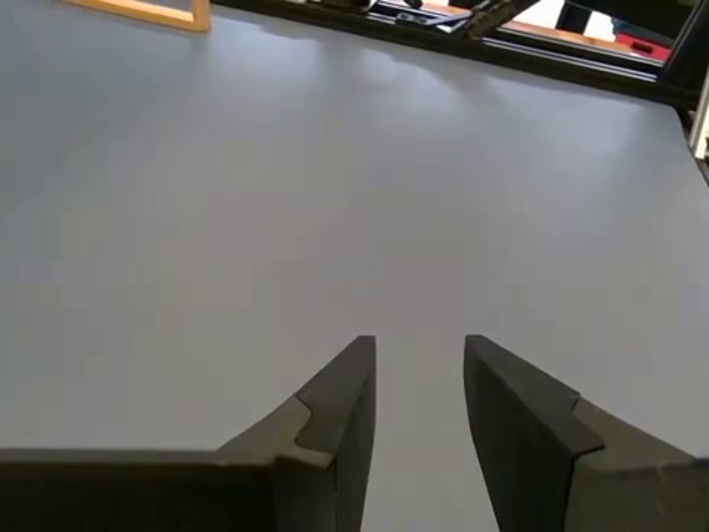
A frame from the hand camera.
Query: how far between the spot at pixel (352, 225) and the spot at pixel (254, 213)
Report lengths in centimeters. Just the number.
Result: 5.8
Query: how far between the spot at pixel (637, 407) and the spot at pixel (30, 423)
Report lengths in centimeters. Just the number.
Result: 25.8
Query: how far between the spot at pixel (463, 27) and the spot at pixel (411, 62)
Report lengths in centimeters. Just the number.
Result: 7.1
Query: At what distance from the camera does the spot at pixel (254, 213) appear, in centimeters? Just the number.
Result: 28.6
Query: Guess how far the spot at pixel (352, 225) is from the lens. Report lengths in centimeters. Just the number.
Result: 28.8
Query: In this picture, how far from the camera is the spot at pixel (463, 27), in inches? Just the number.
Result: 19.2
